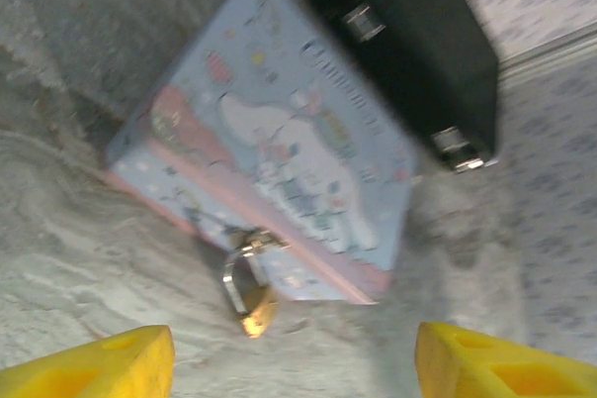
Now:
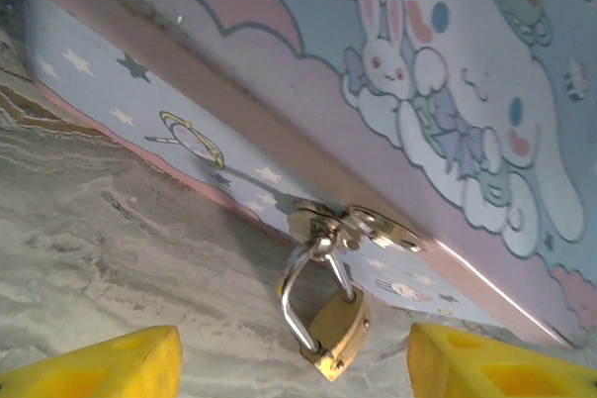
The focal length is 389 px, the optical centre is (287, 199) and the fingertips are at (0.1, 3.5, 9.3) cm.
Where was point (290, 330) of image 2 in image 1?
[229, 305]
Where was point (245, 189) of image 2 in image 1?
[207, 224]
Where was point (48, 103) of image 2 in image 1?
[109, 180]
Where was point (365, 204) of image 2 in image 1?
[263, 226]
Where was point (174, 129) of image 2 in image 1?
[179, 194]
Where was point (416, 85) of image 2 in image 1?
[282, 178]
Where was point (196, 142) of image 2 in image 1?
[187, 200]
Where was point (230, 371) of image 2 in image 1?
[195, 329]
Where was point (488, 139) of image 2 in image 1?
[318, 199]
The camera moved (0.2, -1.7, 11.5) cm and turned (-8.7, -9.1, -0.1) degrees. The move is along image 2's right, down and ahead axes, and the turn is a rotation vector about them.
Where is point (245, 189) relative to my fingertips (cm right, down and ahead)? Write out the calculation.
In image 1: (207, 224)
Lens distortion: small
Corrected for the turn = (207, 224) rotated by (8.7, 9.1, 0.1) degrees = (270, 165)
Parallax in x = 270 - 245 = 25 px
Pixels from centre = 270 - 287 = -17 px
Depth = (focal length · move right - pixels from centre · move ahead) / parallax = (389 · 0.2 - (-17) · 11.5) / 25 = (77.8 - (-195.5)) / 25 = 273.3 / 25 = 10.9 cm
Right of the camera = (x - centre x) · depth / focal length = (245 - 287) · 10.9 / 389 = -1.2 cm
Down from the camera = (y - centre y) · depth / focal length = (189 - 199) · 10.9 / 389 = -0.3 cm
From the fingertips = (right, down, depth) - fingertips = (-1.2, -0.3, 10.9) - (0.1, 3.5, 9.3) = (-1.3, -3.8, 1.6) cm
Is that point where the fingertips would close? no
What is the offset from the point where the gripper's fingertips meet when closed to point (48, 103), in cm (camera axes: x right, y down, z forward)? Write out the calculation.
In image 1: (109, 180)
Lens distortion: small
Corrected for the turn = (109, 180) rotated by (8.7, 9.1, 0.1) degrees = (177, 122)
Parallax in x = 177 - 48 = 129 px
Pixels from centre = 177 - 287 = -110 px
Depth = (focal length · move right - pixels from centre · move ahead) / parallax = (389 · 0.2 - (-110) · 11.5) / 129 = (77.8 - (-1265)) / 129 = 1342.8 / 129 = 10.4 cm
Right of the camera = (x - centre x) · depth / focal length = (48 - 287) · 10.4 / 389 = -6.4 cm
Down from the camera = (y - centre y) · depth / focal length = (103 - 199) · 10.4 / 389 = -2.6 cm
From the fingertips = (right, down, depth) - fingertips = (-6.4, -2.6, 10.4) - (0.1, 3.5, 9.3) = (-6.5, -6.1, 1.1) cm
Is that point where the fingertips would close? no
